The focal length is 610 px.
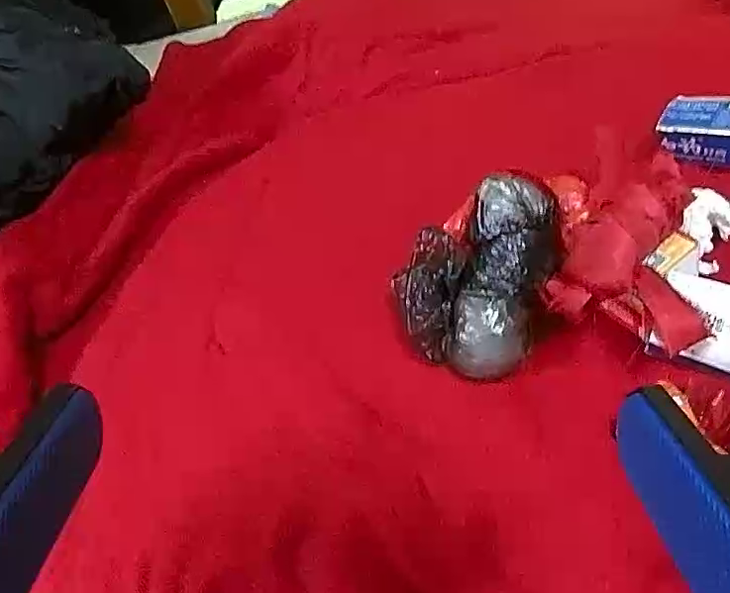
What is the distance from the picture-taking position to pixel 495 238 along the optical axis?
0.332 meters

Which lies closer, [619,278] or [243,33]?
[619,278]

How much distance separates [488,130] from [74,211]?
0.427 m

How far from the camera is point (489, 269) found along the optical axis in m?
0.329

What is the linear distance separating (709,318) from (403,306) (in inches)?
6.75

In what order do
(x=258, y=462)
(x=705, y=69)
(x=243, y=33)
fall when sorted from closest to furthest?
(x=258, y=462)
(x=705, y=69)
(x=243, y=33)

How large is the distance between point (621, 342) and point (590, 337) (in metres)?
0.019

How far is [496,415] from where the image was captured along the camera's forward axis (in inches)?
13.06

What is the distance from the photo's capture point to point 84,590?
334 millimetres

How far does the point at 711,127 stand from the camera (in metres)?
0.370

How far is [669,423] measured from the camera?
0.096m

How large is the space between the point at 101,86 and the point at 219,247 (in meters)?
0.233

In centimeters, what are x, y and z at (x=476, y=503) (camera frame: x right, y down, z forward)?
(5.8, 11.0, 30.5)

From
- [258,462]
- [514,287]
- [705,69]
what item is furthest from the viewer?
[705,69]

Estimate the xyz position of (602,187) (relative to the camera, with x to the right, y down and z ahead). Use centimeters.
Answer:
(14.2, -6.2, 33.8)

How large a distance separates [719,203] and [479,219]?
155mm

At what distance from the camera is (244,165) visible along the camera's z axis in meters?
0.622

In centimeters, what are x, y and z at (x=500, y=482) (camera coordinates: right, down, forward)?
(7.1, 10.0, 30.7)

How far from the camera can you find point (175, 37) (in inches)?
37.32

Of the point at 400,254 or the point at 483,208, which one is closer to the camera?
the point at 483,208

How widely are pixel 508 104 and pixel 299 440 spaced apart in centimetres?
37.9

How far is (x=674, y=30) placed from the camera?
0.569m

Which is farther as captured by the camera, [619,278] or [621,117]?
[621,117]
